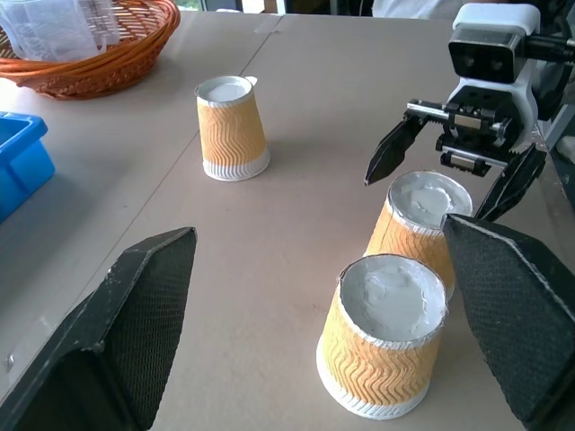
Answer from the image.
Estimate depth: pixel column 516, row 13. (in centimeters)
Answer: About 19.7 cm
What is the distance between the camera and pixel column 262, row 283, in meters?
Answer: About 0.278 m
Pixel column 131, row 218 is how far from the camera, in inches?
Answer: About 13.1 in
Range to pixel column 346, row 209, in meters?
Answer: About 0.327 m
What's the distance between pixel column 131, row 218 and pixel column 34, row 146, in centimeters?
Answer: About 12.9 cm
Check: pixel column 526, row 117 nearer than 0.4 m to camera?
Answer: Yes
